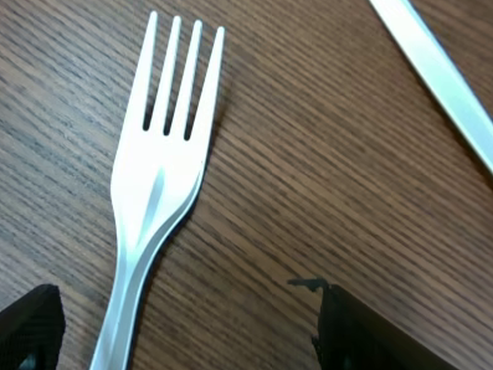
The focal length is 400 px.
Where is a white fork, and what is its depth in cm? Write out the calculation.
Pixel: (160, 160)
Opposite edges: (110, 195), (187, 211)
Span in the image = sqrt((187 - 110)**2 + (211 - 195)**2) = 79 px
Actual span ~ 2.3 cm
Distance = focal length * actual span / span in the image = 400 * 2.3 / 79 = 11.6 cm
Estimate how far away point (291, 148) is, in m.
0.125
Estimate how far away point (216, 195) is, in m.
0.123
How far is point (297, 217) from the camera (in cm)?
12.2
